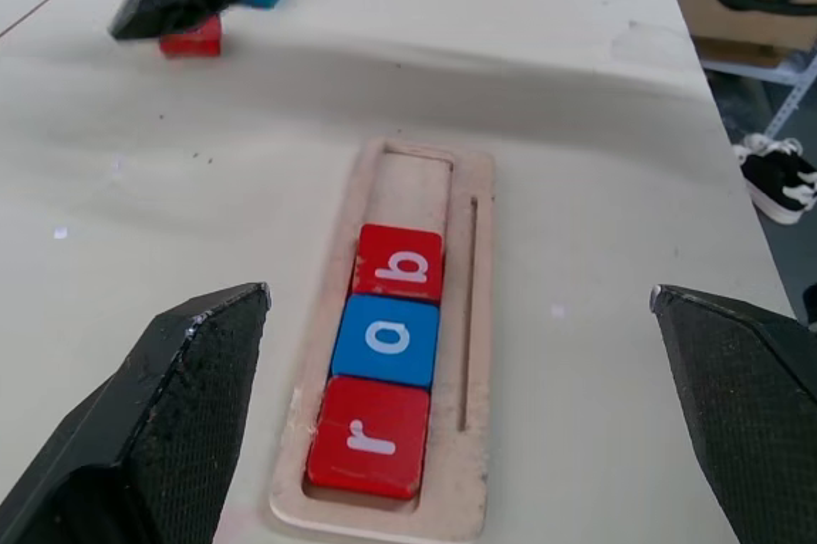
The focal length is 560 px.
### I need to know which of the wooden tray at pixel (408, 186) and the blue block at pixel (387, 338) is farther from the camera.
A. the blue block
B. the wooden tray
B

### Can you estimate how wide the blue block at pixel (387, 338) actually is?
A. 3.1 cm
B. 1.9 cm
A

### The wooden tray at pixel (408, 186) — how wide is it in reality?
A. 11.5 cm
B. 22.1 cm
C. 3.2 cm
D. 6.0 cm
D

